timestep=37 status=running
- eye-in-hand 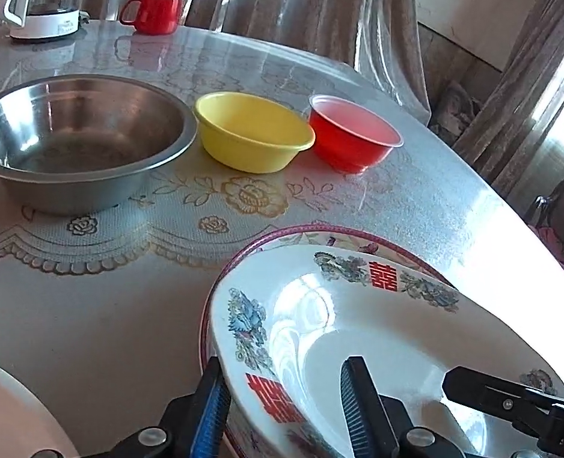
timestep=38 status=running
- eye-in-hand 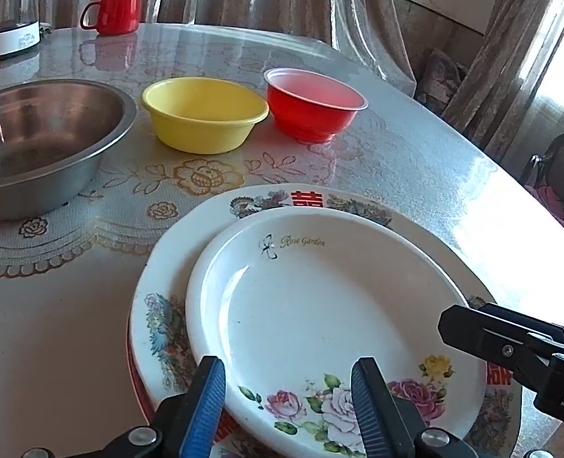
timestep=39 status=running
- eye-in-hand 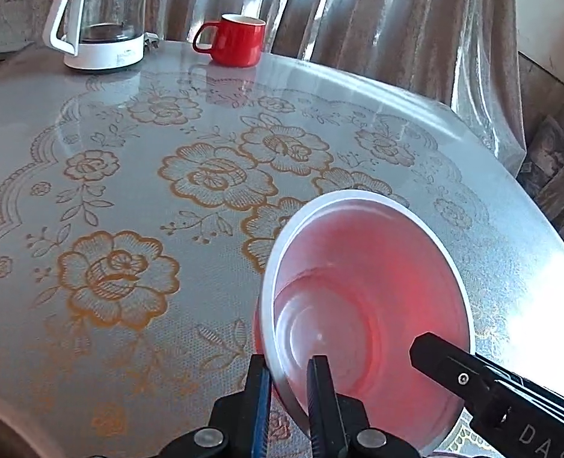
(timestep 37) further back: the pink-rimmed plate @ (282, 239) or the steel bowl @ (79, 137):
steel bowl
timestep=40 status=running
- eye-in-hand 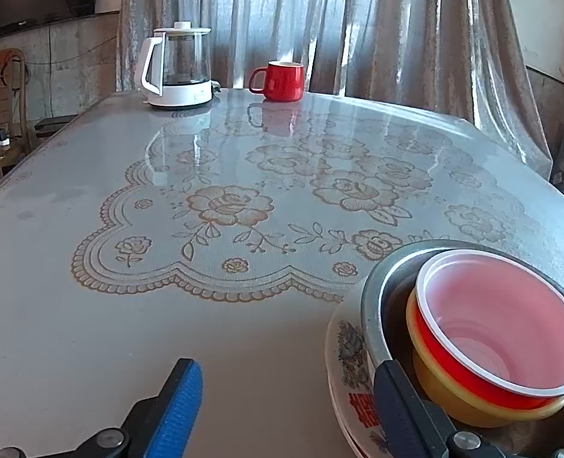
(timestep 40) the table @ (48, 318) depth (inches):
9.0
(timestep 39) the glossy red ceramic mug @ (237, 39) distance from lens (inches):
22.5
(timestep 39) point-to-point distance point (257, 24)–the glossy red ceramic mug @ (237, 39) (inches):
1.7
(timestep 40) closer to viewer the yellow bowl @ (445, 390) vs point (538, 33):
yellow bowl @ (445, 390)
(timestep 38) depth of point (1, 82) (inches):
15.0
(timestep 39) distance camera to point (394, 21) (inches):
58.8
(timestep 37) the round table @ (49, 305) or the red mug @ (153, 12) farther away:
red mug
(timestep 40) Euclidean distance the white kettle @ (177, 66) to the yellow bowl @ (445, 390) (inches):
28.0
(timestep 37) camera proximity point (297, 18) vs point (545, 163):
point (297, 18)
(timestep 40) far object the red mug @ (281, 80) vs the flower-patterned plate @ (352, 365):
red mug
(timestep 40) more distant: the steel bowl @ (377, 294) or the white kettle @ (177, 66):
white kettle
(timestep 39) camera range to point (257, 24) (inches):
22.2
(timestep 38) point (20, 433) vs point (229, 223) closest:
point (20, 433)
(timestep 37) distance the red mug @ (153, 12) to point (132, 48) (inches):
5.5
